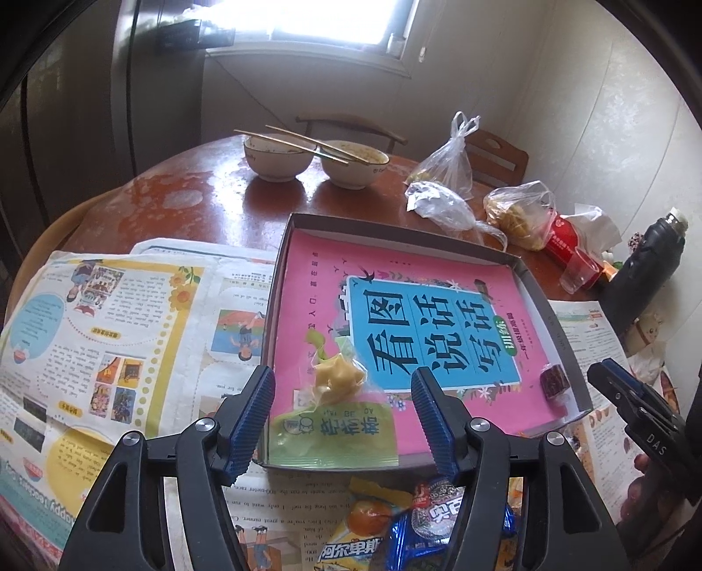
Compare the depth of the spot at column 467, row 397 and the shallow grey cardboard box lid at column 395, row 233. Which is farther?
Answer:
The shallow grey cardboard box lid at column 395, row 233
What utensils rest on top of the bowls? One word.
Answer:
Chopsticks
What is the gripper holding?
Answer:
Nothing
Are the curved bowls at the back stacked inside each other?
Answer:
No, they're side by side.
